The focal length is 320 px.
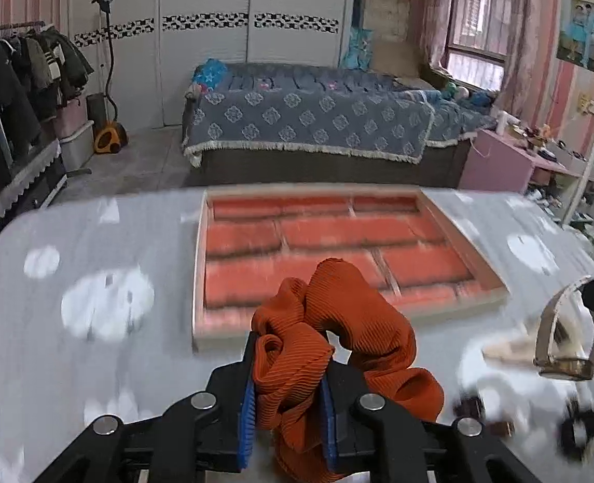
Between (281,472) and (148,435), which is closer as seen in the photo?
(148,435)

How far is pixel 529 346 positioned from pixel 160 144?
124.37 inches

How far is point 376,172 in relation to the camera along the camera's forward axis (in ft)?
5.869

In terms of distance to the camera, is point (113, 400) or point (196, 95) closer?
point (113, 400)

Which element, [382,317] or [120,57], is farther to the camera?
[120,57]

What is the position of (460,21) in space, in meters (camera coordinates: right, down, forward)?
(1.837, -2.491, 2.618)

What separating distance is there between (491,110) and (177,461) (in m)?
2.875

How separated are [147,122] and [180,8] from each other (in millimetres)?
1319

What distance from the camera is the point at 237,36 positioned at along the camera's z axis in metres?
2.818

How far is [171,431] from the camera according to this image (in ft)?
0.193

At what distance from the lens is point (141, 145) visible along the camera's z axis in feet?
9.052

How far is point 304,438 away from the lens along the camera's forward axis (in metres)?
0.085

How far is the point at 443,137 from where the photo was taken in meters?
1.747

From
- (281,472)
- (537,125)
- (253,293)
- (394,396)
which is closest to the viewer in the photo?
(394,396)

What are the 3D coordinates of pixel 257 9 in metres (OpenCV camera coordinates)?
(-0.380, -2.414, 2.677)

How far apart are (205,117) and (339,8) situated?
8.542 feet

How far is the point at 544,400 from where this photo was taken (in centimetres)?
21.8

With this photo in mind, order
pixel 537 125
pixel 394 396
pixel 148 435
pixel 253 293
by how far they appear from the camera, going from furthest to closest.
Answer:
pixel 537 125, pixel 253 293, pixel 394 396, pixel 148 435

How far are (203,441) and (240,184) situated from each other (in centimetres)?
163.4

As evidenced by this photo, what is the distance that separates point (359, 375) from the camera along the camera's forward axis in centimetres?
8.8

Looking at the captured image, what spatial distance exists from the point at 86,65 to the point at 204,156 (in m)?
1.534

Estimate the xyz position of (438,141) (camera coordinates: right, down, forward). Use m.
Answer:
(0.858, -0.618, 1.750)

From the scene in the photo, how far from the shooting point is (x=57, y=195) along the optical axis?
1.955 m
